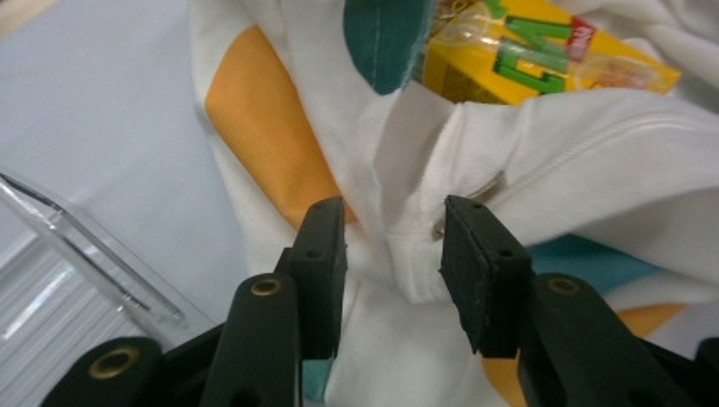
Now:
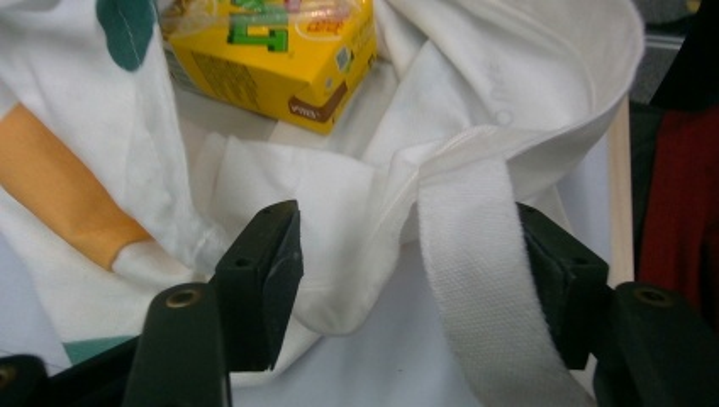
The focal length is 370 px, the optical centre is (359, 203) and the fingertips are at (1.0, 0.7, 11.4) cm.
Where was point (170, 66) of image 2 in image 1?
[413, 70]
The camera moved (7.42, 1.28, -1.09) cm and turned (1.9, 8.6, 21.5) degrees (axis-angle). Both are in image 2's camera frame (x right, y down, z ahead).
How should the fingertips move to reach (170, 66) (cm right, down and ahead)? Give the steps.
Match in image 1: (413, 70)
Lens distortion: small
Without the rotation = (413, 70) rotated by (-1.9, -8.6, -21.5) degrees = (309, 83)
Shift in x = 309 - 170 = 139 px
Pixels from centre = 309 - 359 = -50 px
Depth = (focal length * move right - pixels from centre * move ahead) / shift = (370 * 7.42 - (-50) * (-1.09)) / 139 = (2745.4 - 54.5) / 139 = 2690.9 / 139 = 19.4 cm
Right of the camera = (x - centre x) * depth / focal length = (170 - 359) * 19.4 / 370 = -9.9 cm
Down from the camera = (y - centre y) * depth / focal length = (66 - 203) * 19.4 / 370 = -7.2 cm
Offset = (right, down, depth) - fingertips = (-9.9, -7.2, 19.4) - (1.0, 0.7, 11.4) = (-10.9, -7.9, 8.0) cm
Between the fingers? no
